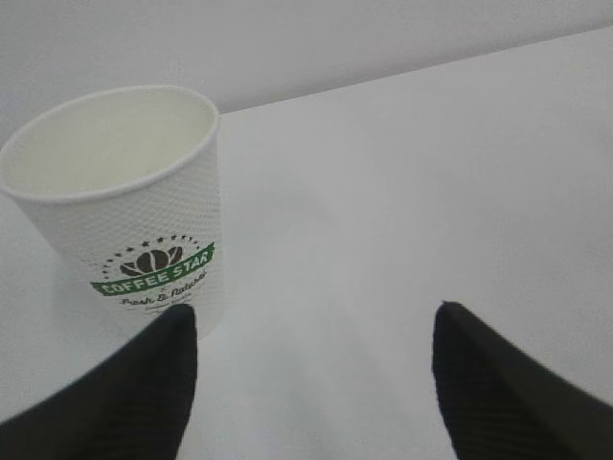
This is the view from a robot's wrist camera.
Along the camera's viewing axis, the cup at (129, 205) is 7.7 inches out.
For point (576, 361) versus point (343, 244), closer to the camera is point (576, 361).
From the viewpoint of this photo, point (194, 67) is 19.3 inches away.
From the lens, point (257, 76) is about 20.7 inches away.
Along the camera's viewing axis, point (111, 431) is 2.8 inches out.
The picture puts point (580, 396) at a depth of 2.9 inches.
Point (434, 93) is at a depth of 21.3 inches.
